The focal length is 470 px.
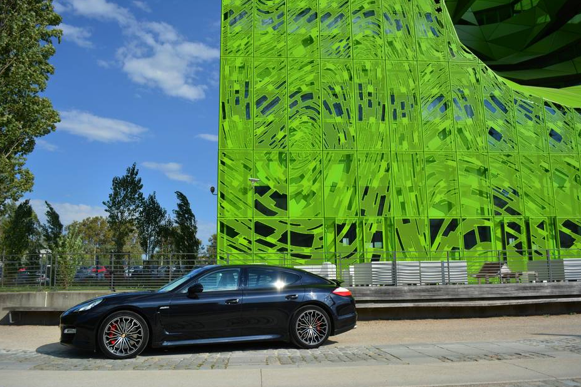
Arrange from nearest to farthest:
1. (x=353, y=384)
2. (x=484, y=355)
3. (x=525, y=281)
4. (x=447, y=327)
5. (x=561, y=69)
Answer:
1. (x=353, y=384)
2. (x=484, y=355)
3. (x=447, y=327)
4. (x=525, y=281)
5. (x=561, y=69)

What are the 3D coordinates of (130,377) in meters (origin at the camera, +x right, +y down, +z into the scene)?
(-1.86, 2.14, 5.45)

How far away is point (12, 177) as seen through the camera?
22876 mm

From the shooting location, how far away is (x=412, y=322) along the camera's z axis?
12.1 m

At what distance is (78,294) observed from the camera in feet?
44.5

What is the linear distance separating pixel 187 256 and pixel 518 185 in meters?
16.9

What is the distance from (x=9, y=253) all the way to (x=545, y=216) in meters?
29.5

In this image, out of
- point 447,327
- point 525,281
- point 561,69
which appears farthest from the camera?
point 561,69

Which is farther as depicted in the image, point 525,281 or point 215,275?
point 525,281

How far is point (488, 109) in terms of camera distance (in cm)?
2406

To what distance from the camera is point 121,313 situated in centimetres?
705

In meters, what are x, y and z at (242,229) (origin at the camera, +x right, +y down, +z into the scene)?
(-2.23, 1.67, 21.70)

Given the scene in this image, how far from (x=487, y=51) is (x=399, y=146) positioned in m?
23.5

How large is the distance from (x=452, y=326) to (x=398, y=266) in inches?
176

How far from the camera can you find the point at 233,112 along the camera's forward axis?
2258 cm

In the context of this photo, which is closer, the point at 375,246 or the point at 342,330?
the point at 342,330

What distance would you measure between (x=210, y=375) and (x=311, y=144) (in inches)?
701

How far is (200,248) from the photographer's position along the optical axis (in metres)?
27.8

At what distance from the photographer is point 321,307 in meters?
7.79

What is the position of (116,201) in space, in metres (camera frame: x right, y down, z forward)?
(-12.56, 0.61, 33.75)

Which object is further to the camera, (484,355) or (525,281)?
(525,281)

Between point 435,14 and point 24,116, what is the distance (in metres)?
21.4

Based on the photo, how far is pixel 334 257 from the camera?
19.5 meters
